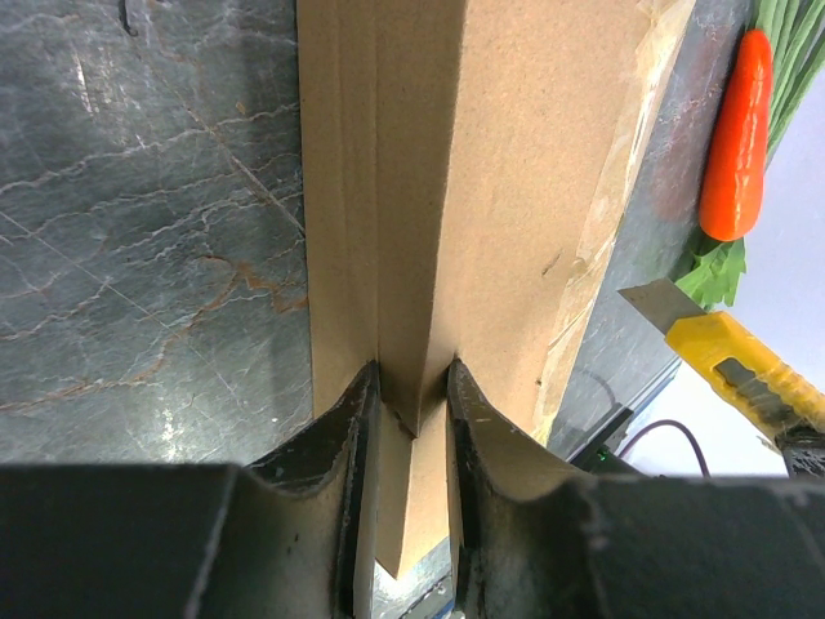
### To grab the carrot located at (731, 187), should the operator jog the gripper to the right or left, as seen in the camera image?
right

### If the yellow utility knife located at (752, 379) were pushed a little toward the left edge of the frame, would it get farther from the centre?
no

